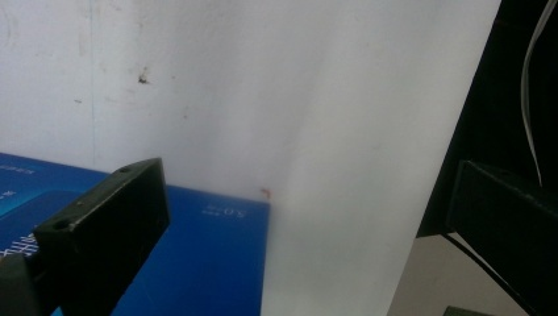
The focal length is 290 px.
* **depth of the spot at <294, 21>:** 21.2 cm.
* **the spot at <481, 128> depth value:** 34.3 cm.
* **closer to viewer the spot at <503, 125> vs the spot at <467, 20>:** The spot at <467, 20>.
* **3D dist the spot at <450, 99> to the spot at <294, 21>:** 13.9 cm.
* **camera-nearest of the spot at <450, 99> and the spot at <20, 206>:** The spot at <20, 206>.
* **the spot at <262, 78> depth (from camera):** 22.4 cm.
